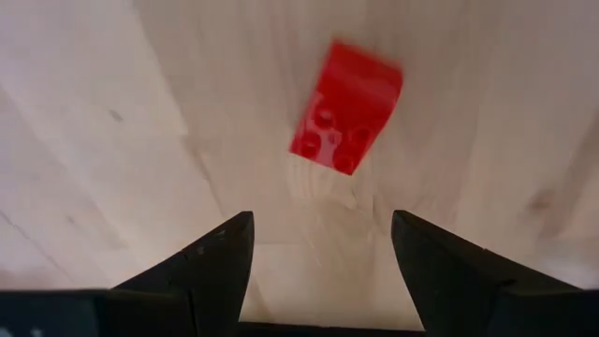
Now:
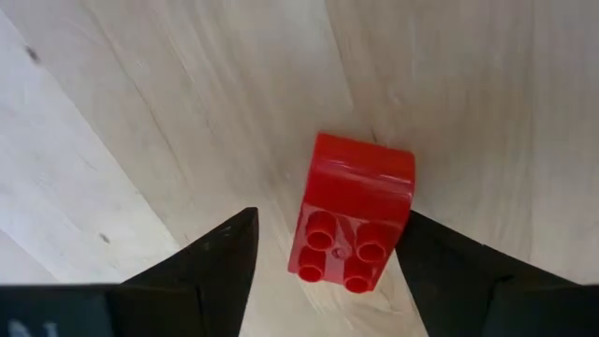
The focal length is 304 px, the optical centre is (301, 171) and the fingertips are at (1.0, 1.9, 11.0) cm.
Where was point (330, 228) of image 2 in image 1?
[331, 115]
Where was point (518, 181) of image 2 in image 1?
[475, 110]
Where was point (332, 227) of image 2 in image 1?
[332, 115]
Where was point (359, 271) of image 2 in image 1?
[347, 152]
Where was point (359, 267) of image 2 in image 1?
[346, 153]
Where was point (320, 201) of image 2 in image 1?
[327, 93]
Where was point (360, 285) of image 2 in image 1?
[345, 165]
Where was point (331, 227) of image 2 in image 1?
[332, 115]
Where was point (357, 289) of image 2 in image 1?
[341, 168]
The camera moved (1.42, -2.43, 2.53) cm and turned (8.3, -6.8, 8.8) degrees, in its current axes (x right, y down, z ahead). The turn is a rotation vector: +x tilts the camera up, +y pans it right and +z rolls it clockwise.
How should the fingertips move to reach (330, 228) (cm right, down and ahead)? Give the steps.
In image 1: (331, 115)
Lens distortion: small
Corrected for the turn = (331, 115) rotated by (-8.3, 6.8, -8.8) degrees = (361, 152)
Shift in y = 152 − 228 = -76 px
Pixels from centre = 152 − 171 = -19 px
Depth = (focal length × move down − pixels from centre × move ahead) / shift = (304 × (-2.43) − (-19) × 2.53) / (-76) = (-738.72 − (-48.07)) / (-76) = -690.65 / (-76) = 9.1 cm
Right of the camera = (x − centre x) × depth / focal length = (330 − 301) × 9.1 / 304 = 0.9 cm
Down from the camera = (y − centre y) × depth / focal length = (228 − 171) × 9.1 / 304 = 1.7 cm
Offset = (right, down, depth) − fingertips = (0.9, 1.7, 9.1) − (1.0, 1.9, 11.0) = (-0.1, -0.2, -1.9) cm
Between the fingers? yes
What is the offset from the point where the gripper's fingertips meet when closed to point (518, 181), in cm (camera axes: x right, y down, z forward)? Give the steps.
In image 1: (475, 110)
Lens distortion: small
Corrected for the turn = (475, 110) rotated by (-8.3, 6.8, -8.8) degrees = (512, 122)
Shift in y = 122 − 181 = -59 px
Pixels from centre = 122 − 171 = -49 px
Depth = (focal length × move down − pixels from centre × move ahead) / shift = (304 × (-2.43) − (-49) × 2.53) / (-59) = (-738.72 − (-123.97)) / (-59) = -614.75 / (-59) = 10.4 cm
Right of the camera = (x − centre x) × depth / focal length = (518 − 301) × 10.4 / 304 = 7.4 cm
Down from the camera = (y − centre y) × depth / focal length = (181 − 171) × 10.4 / 304 = 0.3 cm
Offset = (right, down, depth) − fingertips = (7.4, 0.3, 10.4) − (1.0, 1.9, 11.0) = (6.4, -1.6, -0.6) cm
Between the fingers? no
